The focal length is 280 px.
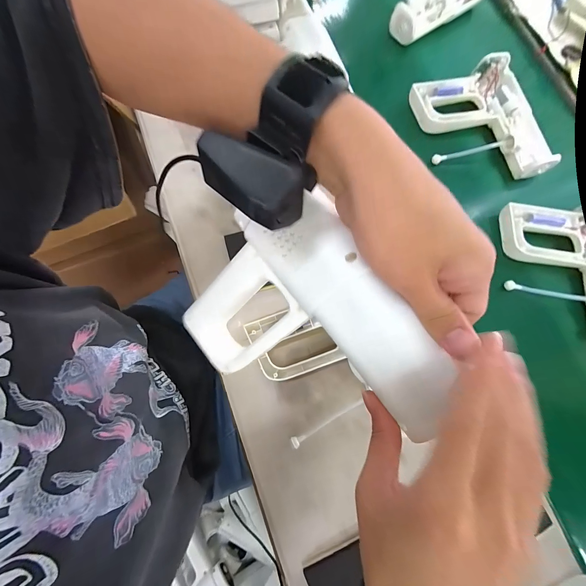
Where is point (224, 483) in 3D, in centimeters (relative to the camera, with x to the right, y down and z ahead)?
(-11.9, 32.8, 48.7)

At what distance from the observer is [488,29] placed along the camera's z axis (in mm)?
579

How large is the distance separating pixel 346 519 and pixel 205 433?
0.24 meters

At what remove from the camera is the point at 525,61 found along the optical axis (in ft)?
1.87

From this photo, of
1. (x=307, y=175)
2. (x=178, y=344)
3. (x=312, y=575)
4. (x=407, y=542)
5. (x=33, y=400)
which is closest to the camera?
(x=407, y=542)

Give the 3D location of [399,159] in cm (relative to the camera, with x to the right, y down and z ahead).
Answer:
(5.3, -6.6, 14.0)

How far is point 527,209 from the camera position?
44.6 centimetres

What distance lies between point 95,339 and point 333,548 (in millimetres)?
378

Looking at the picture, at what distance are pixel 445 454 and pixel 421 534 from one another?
0.04 meters

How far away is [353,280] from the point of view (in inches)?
7.15

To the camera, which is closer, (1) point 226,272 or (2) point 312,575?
(1) point 226,272

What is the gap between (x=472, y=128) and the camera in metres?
0.51

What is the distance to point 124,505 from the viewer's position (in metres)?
0.27

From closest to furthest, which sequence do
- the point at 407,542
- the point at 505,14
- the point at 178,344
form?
the point at 407,542 < the point at 178,344 < the point at 505,14

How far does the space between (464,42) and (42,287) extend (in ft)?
2.81

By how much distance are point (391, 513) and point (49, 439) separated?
0.25 metres

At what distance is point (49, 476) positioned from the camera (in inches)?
8.52

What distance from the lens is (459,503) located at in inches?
4.83

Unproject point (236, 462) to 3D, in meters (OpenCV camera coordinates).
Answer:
(-0.100, 0.297, 0.496)

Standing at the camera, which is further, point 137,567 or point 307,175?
point 137,567

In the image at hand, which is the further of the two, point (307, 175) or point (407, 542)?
point (307, 175)

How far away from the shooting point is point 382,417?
18.8 cm

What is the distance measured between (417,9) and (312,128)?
2.035 ft
